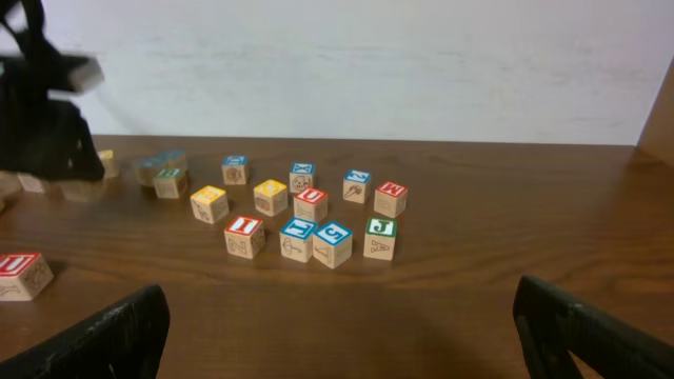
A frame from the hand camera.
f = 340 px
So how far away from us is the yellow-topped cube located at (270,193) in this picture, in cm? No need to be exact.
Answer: 40 cm, roughly.
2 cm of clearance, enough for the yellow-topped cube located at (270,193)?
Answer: no
